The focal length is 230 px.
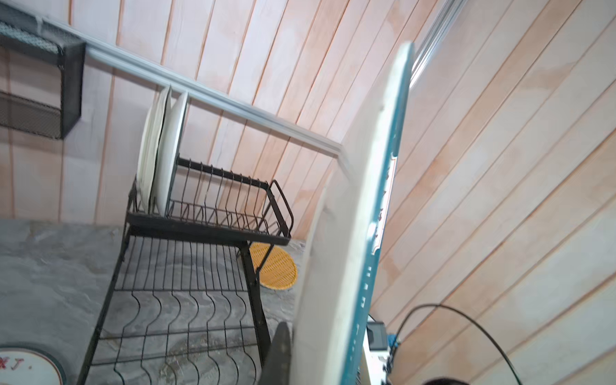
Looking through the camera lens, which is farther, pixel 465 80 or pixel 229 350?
pixel 465 80

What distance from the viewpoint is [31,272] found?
1.319 feet

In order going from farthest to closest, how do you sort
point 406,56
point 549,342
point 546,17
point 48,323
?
1. point 546,17
2. point 549,342
3. point 48,323
4. point 406,56

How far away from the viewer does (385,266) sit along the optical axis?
73.6 cm

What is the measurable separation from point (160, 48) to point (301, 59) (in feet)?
1.053

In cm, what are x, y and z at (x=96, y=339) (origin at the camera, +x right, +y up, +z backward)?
(-32.8, -21.3, -33.8)

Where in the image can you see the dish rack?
(207, 234)

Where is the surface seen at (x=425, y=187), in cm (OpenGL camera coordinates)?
(33.7, 1.2, -68.6)

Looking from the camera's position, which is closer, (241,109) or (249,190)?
(241,109)

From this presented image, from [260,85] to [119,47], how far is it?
28.6 centimetres

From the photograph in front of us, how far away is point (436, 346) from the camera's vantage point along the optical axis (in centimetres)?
59.2

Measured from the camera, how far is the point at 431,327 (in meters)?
0.610

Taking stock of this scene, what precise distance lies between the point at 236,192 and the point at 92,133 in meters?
0.356

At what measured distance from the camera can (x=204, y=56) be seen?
515 mm

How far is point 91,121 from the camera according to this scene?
47.4 centimetres

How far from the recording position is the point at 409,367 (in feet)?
2.066

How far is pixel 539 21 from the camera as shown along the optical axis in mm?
563

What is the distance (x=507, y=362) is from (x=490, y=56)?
26.28 inches
